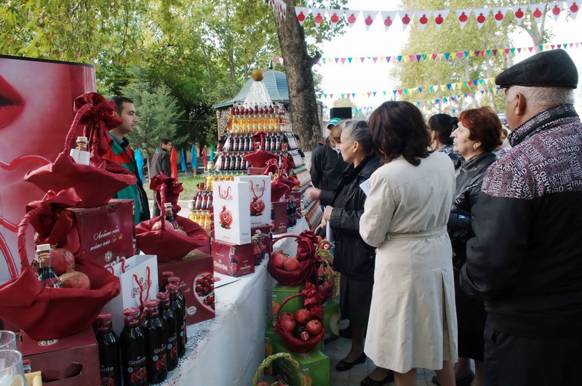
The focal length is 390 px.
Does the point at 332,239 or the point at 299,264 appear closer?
the point at 299,264

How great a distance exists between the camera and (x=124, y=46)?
7055mm

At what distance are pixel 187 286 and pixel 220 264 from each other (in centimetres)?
77

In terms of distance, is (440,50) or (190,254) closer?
(190,254)

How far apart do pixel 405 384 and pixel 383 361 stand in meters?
0.20

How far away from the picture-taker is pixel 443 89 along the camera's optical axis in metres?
35.0

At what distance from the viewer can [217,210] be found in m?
2.57

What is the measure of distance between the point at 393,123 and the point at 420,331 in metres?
1.12

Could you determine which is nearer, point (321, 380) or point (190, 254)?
point (190, 254)

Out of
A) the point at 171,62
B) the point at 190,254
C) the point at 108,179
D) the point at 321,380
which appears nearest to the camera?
the point at 108,179

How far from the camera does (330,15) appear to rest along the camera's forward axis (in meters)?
8.55

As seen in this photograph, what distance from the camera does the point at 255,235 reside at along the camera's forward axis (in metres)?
2.75

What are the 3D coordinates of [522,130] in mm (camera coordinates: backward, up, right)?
(-1521, 243, 899)

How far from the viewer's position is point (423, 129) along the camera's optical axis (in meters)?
2.12

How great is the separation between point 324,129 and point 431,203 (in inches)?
1066

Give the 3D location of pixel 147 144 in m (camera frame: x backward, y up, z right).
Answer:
(-22.39, 2.78, -8.20)

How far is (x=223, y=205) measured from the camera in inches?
98.2

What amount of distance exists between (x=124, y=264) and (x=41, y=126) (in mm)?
804

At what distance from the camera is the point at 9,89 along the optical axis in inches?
64.1

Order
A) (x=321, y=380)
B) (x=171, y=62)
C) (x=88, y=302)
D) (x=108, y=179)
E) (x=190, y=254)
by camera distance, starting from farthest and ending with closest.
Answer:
(x=171, y=62)
(x=321, y=380)
(x=190, y=254)
(x=108, y=179)
(x=88, y=302)

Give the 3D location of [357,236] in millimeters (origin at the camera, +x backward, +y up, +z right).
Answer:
(-2670, -297, 453)

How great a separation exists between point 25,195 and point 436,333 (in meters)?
2.09

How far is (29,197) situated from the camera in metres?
1.67
